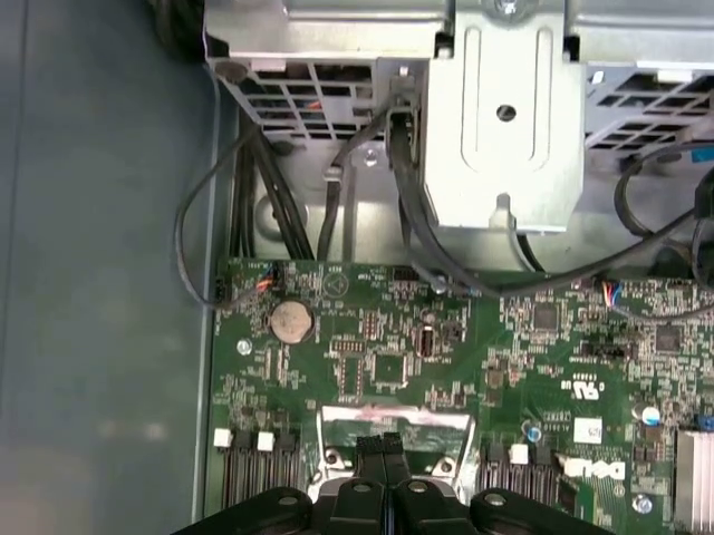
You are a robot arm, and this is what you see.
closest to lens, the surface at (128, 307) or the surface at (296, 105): surface at (128, 307)
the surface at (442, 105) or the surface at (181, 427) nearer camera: surface at (442, 105)
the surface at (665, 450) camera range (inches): 8
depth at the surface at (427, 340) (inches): 8
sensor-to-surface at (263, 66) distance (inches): 6
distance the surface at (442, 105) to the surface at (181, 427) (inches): 7
